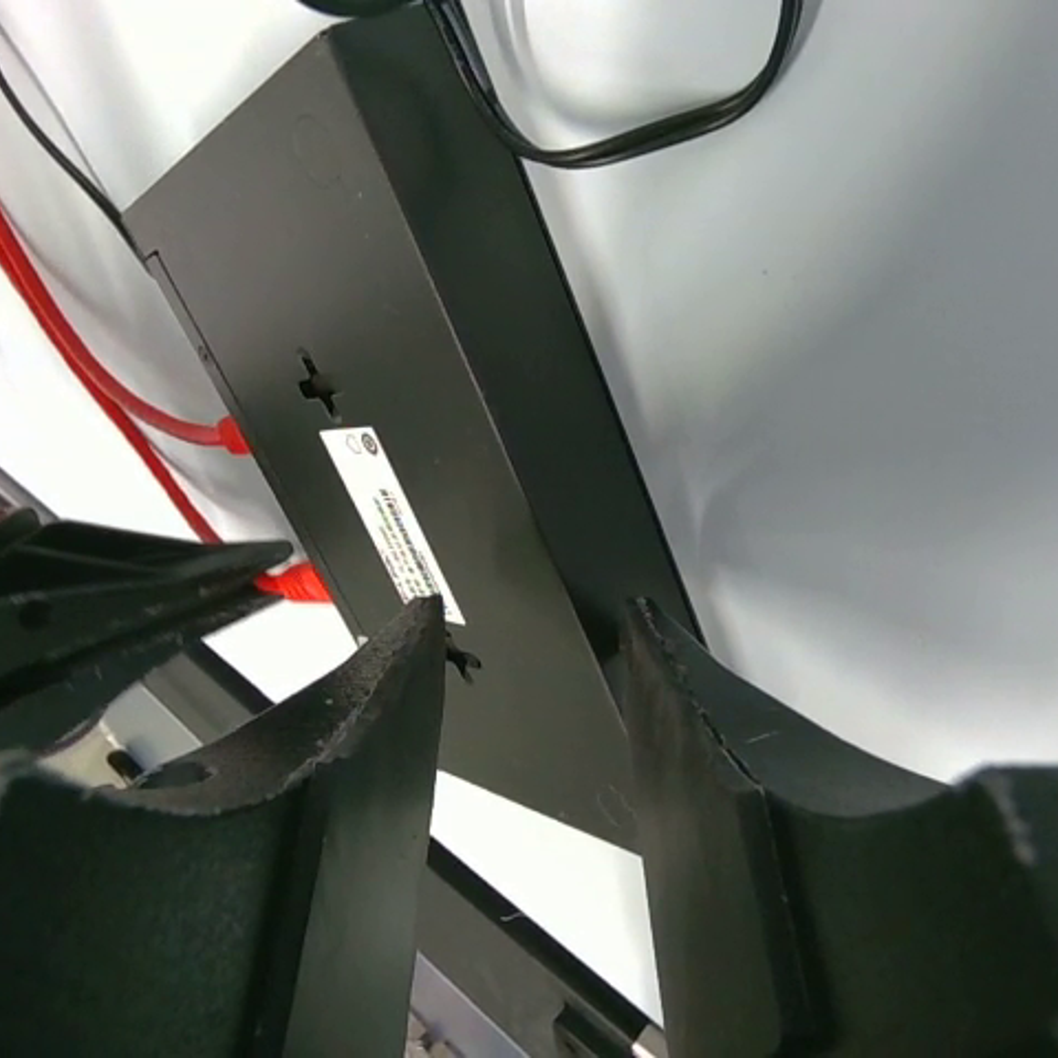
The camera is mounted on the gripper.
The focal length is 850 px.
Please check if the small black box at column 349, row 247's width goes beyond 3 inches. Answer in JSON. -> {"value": true}
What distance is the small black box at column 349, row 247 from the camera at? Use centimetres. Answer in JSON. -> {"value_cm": 15.0}
